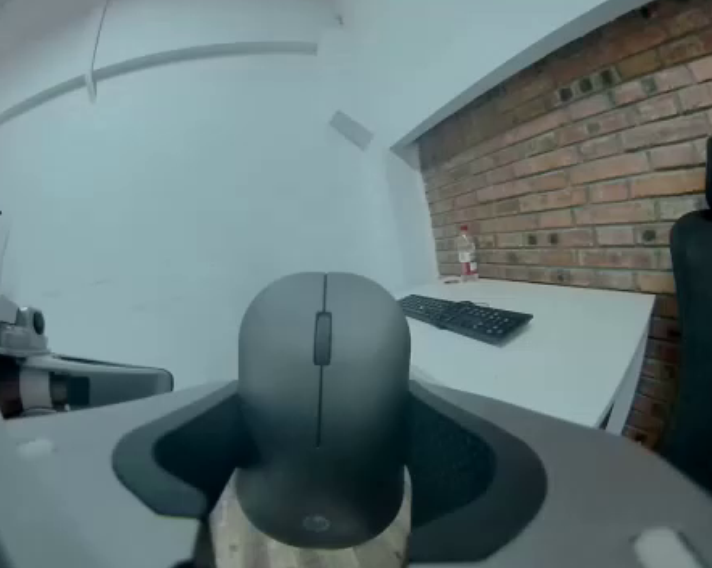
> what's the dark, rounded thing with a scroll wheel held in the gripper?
it's a computer mouse.
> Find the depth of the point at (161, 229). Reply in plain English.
That's 809 mm.
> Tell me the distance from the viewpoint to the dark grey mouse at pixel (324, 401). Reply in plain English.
Close to 75 mm.
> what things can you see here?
a mouse, a keyboard, a bottle, a white desk, a brick wall and gripper jaws
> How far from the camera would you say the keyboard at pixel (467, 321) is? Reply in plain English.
Close to 540 mm.
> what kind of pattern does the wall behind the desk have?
it has rows of reddish-brown bricks with lighter mortar lines between them.
